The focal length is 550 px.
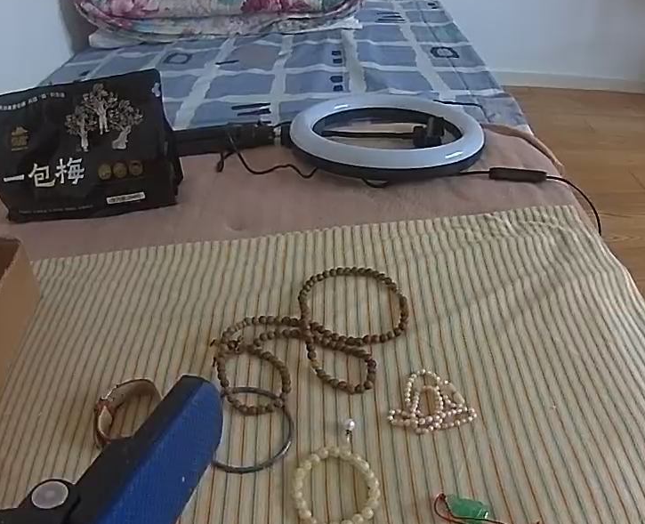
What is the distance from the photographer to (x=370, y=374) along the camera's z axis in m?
0.397

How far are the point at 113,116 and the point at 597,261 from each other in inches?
21.07

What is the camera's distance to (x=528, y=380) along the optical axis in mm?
385

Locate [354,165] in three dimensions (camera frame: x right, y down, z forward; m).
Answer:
(0.035, -0.108, 0.607)

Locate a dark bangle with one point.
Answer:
(254, 446)

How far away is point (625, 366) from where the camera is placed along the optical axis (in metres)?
0.380

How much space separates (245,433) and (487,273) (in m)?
0.258

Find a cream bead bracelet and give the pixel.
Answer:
(335, 490)

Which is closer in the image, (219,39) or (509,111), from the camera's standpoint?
(509,111)

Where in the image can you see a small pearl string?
(431, 404)

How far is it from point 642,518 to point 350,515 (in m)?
0.186

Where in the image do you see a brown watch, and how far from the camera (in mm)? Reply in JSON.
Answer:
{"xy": [122, 397], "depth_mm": 388}

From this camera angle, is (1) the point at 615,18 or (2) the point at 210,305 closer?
(2) the point at 210,305

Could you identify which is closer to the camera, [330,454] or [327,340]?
[330,454]

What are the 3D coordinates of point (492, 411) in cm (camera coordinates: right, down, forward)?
(11.7, 10.8, 36.6)

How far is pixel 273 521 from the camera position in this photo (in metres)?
0.315

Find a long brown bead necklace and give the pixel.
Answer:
[333,328]

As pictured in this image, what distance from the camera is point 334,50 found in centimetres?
111.2

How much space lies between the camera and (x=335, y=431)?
367mm

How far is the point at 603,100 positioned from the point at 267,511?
6.067 ft

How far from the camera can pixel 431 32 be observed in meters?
1.241

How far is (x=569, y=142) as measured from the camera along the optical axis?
1419mm
